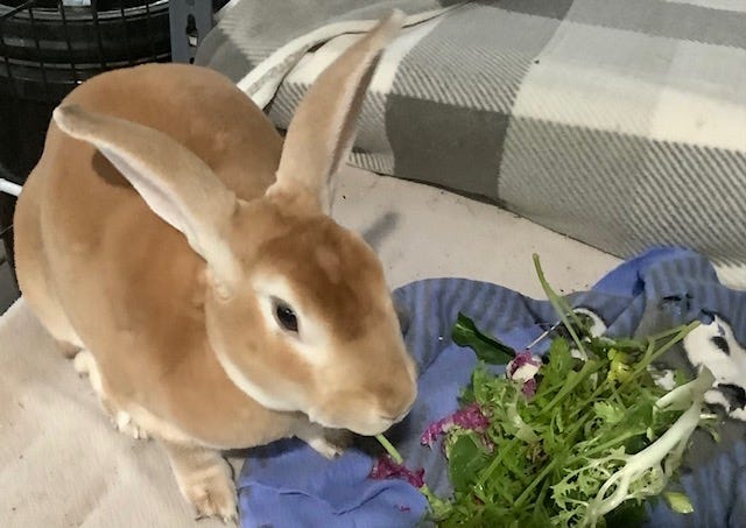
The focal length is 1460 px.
Q: Depth reading at the spot at pixel (540, 192)?
A: Close to 120.4 centimeters.
Q: Are the camera and the rabbit seen at (213, 266) separated by more than 50 centimeters?
A: yes
Q: Distance of the purple radicchio leaf seen at (457, 420) relative to the rabbit seen at (213, 266)?
A: About 24.9 centimeters.
Q: What is the distance between the spot at pixel (15, 412) and the spot at pixel (579, 120), measured point to point?
A: Approximately 49.5 centimeters.
Q: Tell me the distance between the spot at pixel (733, 434) and the spot at pixel (540, 192).
A: approx 27.7 centimeters
Q: depth of the purple radicchio leaf seen at (457, 420)
A: 103.1 centimeters, roughly.
